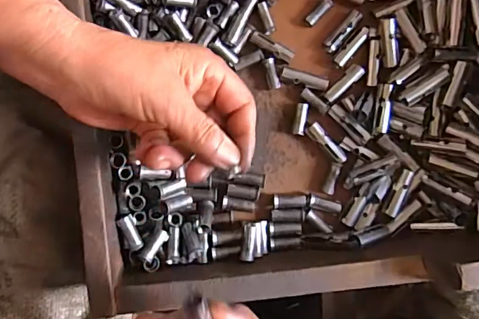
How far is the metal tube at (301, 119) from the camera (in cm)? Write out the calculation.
Opposite edges: (304, 102), (297, 136)
Actual span ≈ 2.7 cm
Apparent span = √((304 - 297)² + (136 - 102)²) = 35 px
Focal length ≈ 450 px
Depth = focal length · actual span / apparent span = 450 · 2.7 / 35 = 34.7 cm
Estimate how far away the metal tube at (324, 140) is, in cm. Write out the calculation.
Opposite edges: (309, 125), (345, 162)
Actual span ≈ 4.0 cm
Apparent span = √((345 - 309)² + (162 - 125)²) = 52 px
Depth = focal length · actual span / apparent span = 450 · 4.0 / 52 = 34.6 cm
